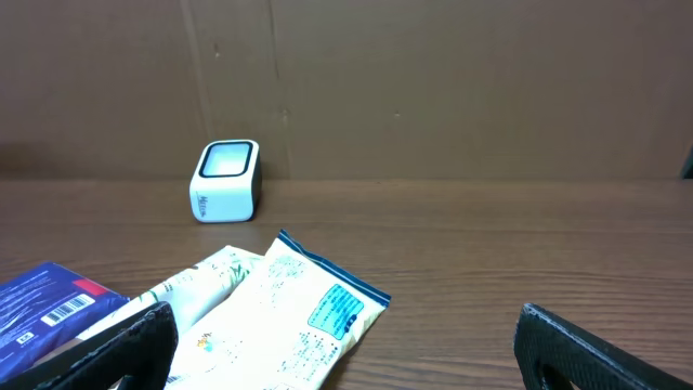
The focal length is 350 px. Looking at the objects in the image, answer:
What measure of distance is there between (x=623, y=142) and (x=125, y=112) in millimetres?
852

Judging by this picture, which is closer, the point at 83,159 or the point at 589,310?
the point at 589,310

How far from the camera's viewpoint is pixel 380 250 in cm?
43.3

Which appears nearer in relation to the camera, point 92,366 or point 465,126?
point 92,366

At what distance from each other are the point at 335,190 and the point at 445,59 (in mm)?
269

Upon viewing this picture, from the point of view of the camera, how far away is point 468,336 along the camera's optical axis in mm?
310

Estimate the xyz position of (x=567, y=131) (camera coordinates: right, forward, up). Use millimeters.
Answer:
(361, 560, 100)

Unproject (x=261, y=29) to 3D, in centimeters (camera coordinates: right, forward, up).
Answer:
(-12.8, 54.8, 25.6)

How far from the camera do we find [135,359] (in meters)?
0.078

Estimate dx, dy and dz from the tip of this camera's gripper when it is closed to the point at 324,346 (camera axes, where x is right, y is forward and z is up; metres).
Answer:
(-0.015, 0.176, -0.083)

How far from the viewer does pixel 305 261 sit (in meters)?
0.348

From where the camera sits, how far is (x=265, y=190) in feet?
1.998

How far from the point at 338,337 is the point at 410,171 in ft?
1.284

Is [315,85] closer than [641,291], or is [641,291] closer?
[641,291]

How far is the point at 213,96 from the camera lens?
1.977 ft

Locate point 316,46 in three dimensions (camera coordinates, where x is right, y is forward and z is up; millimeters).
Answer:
(-42, 549, 231)

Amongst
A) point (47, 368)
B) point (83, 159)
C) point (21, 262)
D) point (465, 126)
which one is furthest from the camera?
point (83, 159)

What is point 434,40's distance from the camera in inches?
20.68

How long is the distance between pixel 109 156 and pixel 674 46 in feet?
3.120

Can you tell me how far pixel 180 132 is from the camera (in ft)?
2.097

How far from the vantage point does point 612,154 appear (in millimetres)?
568

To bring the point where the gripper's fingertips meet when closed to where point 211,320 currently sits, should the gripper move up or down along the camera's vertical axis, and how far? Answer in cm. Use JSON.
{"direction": "down", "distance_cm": 7.0}

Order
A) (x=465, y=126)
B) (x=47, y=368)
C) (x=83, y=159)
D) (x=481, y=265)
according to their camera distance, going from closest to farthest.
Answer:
(x=47, y=368)
(x=481, y=265)
(x=465, y=126)
(x=83, y=159)

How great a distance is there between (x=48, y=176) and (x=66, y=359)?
861 millimetres

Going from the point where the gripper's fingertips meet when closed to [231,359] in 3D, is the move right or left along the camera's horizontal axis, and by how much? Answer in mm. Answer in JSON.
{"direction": "left", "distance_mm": 84}

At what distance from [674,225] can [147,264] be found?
67.2 cm

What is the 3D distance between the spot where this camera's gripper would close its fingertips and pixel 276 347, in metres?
0.202
